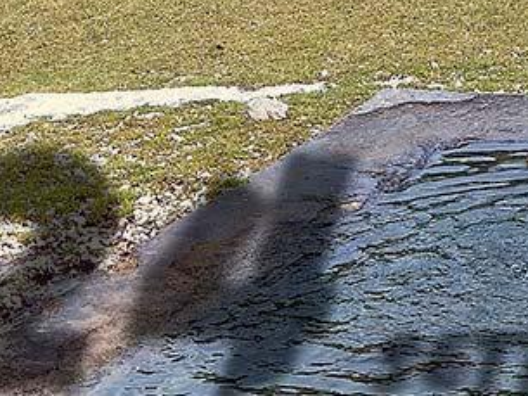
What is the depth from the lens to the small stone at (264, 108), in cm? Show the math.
Edge pixels: (247, 109), (288, 107)
Physical size across the view ≈ 32.8 cm
Apparent size = √((288 - 247)² + (109 - 107)²) = 41 px
Focal length ≈ 1480 px
Depth = focal length × physical size / apparent size = 1480 × 32.8 / 41 = 1184.0 cm
